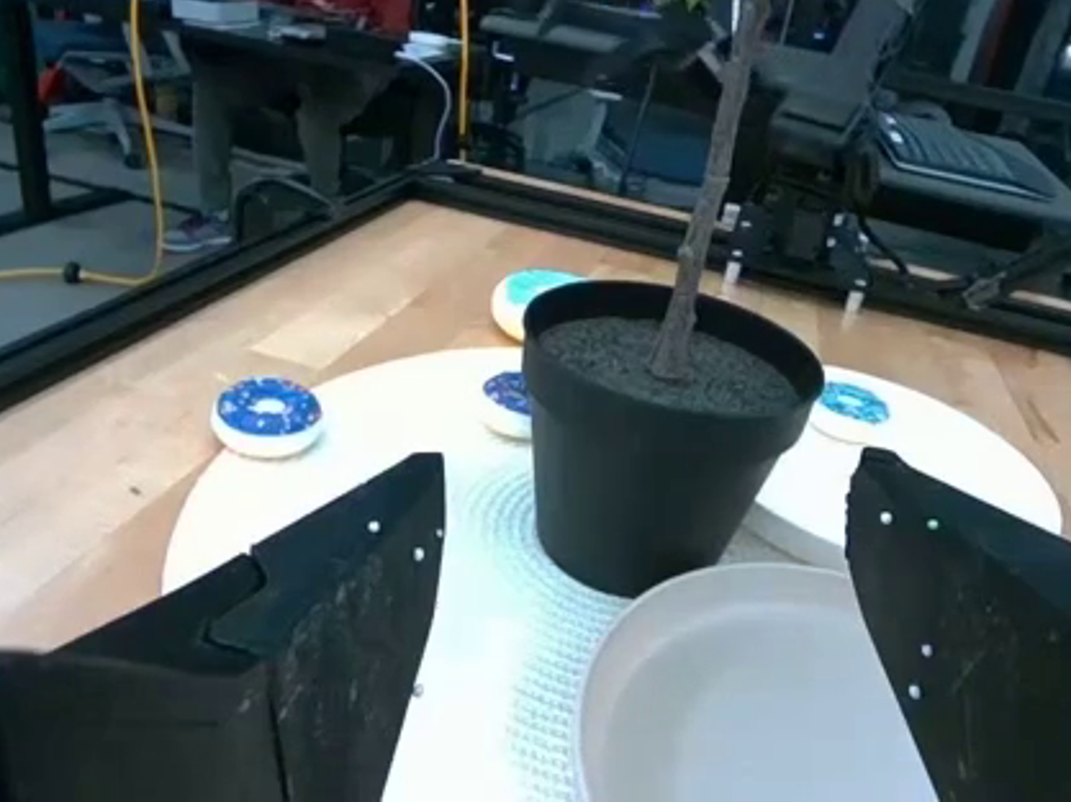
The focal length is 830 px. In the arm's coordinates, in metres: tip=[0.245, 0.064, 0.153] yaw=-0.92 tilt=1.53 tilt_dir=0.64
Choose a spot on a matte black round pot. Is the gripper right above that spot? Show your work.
Matte black round pot: pixel (651, 469)
Spot straight below the gripper: below the picture
Gap right in the picture ~ 0.034 m
Gap up in the picture ~ 0.167 m
Picture right, in the arm's axes = (cos(yaw), sin(yaw)) = (cos(-0.92), sin(-0.92)) = (0.606, -0.796)
Picture up, in the arm's axes = (-sin(yaw), cos(yaw)) = (0.796, 0.606)
Move = gap right * picture right + gap up * picture up = 0.034 * (0.606, -0.796) + 0.167 * (0.796, 0.606) = (0.154, 0.074) m
Target = tip + move = (0.245, 0.064) + (0.154, 0.074) = (0.399, 0.138) m
Distance to move = sqrt(0.154**2 + 0.074**2) = 0.171 m
Lined up (within 0.02 m)? 0.171 >= 0.02, so no
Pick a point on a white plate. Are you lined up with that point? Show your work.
White plate: pixel (735, 703)
Spot straight below the gripper: below the picture
Gap right in the picture ~ 0.077 m
Gap up in the picture ~ 0.131 m
Picture right, in the arm's axes = (cos(yaw), sin(yaw)) = (cos(-0.92), sin(-0.92)) = (0.606, -0.796)
Picture up, in the arm's axes = (-sin(yaw), cos(yaw)) = (0.796, 0.606)
Move = gap right * picture right + gap up * picture up = 0.077 * (0.606, -0.796) + 0.131 * (0.796, 0.606) = (0.151, 0.018) m
Target = tip + move = (0.245, 0.064) + (0.151, 0.018) = (0.396, 0.082) m
Distance to move = sqrt(0.151**2 + 0.018**2) = 0.152 m
Lined up (within 0.02 m)? 0.152 >= 0.02, so no
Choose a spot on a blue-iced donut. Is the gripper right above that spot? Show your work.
Blue-iced donut: pixel (268, 412)
Spot straight below the gripper: below the picture
Gap right in the picture ~ -0.130 m
Gap up in the picture ~ 0.254 m
Picture right, in the arm's axes = (cos(yaw), sin(yaw)) = (cos(-0.92), sin(-0.92)) = (0.606, -0.796)
Picture up, in the arm's axes = (-sin(yaw), cos(yaw)) = (0.796, 0.606)
Move = gap right * picture right + gap up * picture up = -0.130 * (0.606, -0.796) + 0.254 * (0.796, 0.606) = (0.123, 0.257) m
Target = tip + move = (0.245, 0.064) + (0.123, 0.257) = (0.368, 0.321) m
Distance to move = sqrt(0.123**2 + 0.257**2) = 0.285 m
Lined up (within 0.02 m)? 0.285 >= 0.02, so no
